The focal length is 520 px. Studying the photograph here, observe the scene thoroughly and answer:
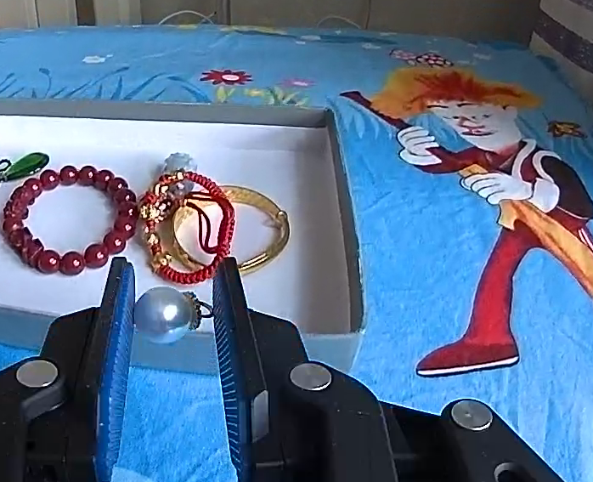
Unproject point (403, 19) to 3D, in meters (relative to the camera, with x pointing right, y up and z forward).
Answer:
(0.189, 0.350, 0.800)

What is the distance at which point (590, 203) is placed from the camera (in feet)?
1.062

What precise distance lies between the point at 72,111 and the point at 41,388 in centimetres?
28.5

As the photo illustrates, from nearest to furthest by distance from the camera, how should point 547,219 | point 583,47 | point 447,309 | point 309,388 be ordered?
point 309,388 < point 447,309 < point 547,219 < point 583,47

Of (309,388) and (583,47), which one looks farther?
(583,47)

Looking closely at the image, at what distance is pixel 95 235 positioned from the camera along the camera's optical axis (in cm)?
26.1

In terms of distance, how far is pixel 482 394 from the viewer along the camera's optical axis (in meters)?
0.214

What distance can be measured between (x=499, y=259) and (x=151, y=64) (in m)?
0.330

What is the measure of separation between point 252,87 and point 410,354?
0.266 metres

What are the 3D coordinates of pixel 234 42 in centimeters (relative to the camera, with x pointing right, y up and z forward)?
(-5.6, 19.1, 47.8)

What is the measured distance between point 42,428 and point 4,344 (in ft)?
0.536

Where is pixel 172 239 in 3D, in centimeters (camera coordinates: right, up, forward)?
(-6.0, 0.0, 25.0)

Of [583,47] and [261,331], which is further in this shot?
[583,47]

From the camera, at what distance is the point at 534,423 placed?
0.663 feet

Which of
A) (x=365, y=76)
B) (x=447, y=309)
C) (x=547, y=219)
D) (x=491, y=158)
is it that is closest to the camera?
(x=447, y=309)

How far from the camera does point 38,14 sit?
2.701 feet

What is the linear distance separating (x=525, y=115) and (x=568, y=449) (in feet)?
0.995

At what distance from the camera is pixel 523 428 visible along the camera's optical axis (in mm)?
201

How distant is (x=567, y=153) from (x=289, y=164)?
0.228 meters

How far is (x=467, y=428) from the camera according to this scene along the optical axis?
7.2 cm

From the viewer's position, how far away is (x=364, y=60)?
469mm

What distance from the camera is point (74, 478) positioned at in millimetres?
63

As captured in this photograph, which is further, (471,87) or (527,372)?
(471,87)
